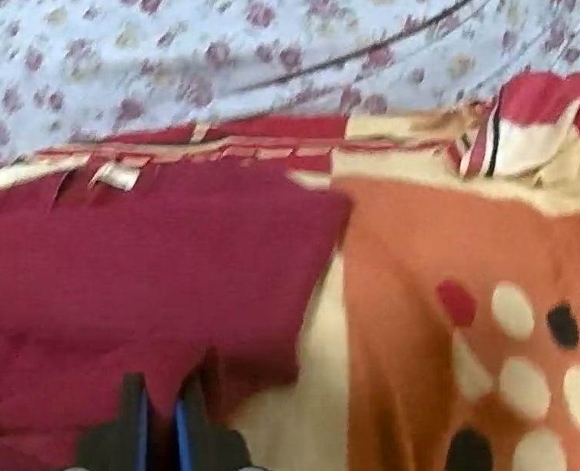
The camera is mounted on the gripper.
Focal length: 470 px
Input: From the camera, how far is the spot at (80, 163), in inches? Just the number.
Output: 17.9
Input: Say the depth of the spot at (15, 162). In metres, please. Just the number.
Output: 0.487
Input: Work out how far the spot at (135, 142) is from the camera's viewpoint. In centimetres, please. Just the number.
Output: 46.1
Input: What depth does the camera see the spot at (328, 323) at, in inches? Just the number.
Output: 10.3
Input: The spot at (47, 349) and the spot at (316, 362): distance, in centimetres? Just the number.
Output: 16.2
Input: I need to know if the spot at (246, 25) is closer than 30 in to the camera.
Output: yep
